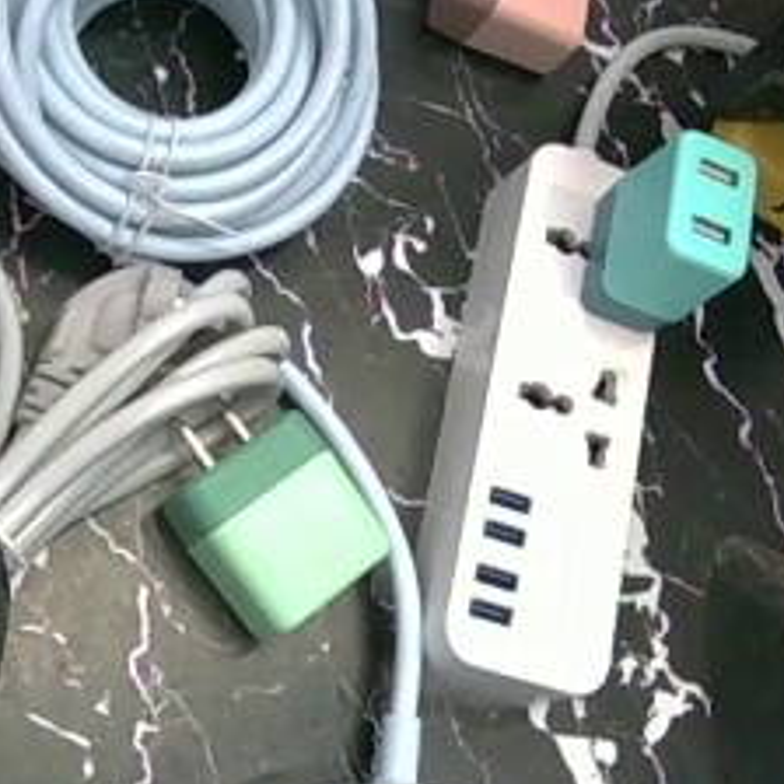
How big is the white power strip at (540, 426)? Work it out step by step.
Real size ≈ 16.4 cm
Edge pixels: (501, 698), (582, 144)
Apparent size = √((582 − 501)² + (698 − 144)²) = 560 px
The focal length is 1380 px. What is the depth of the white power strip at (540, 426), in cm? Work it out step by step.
Depth = focal length × real size ÷ apparent size = 1380 × 16.4 ÷ 560 = 40.4 cm
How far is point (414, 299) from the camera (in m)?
0.410
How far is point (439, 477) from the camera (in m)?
0.386
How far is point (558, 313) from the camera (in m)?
0.389
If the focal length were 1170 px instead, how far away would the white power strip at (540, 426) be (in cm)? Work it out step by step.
Depth = focal length × real size ÷ apparent size = 1170 × 16.4 ÷ 560 = 34.3 cm
